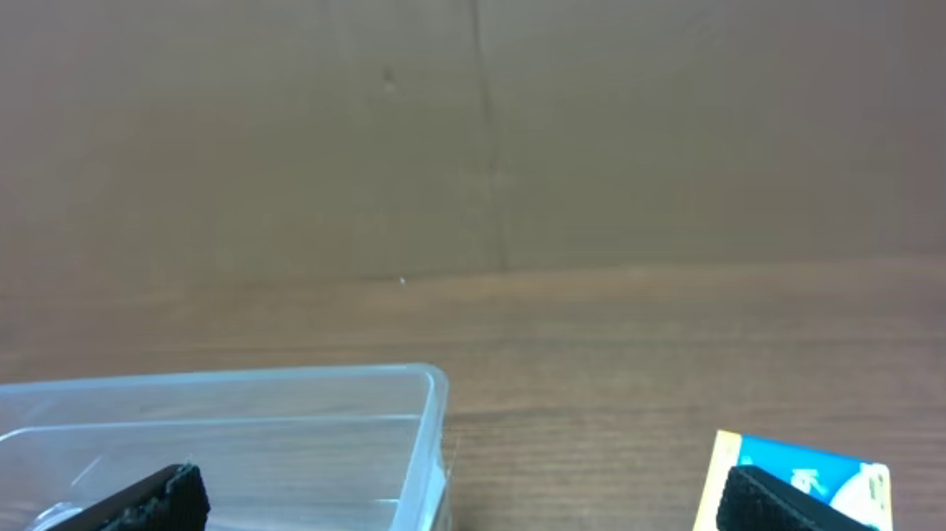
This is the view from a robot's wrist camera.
Q1. Looking at the gripper, is the container at 310,441 off to its left or its right? Reply in plain English.
A1. The answer is left.

Q2. After a 10 centimetres push forward along its pointing axis, is the end effector still shy of the container at 310,441?
A2. Yes.

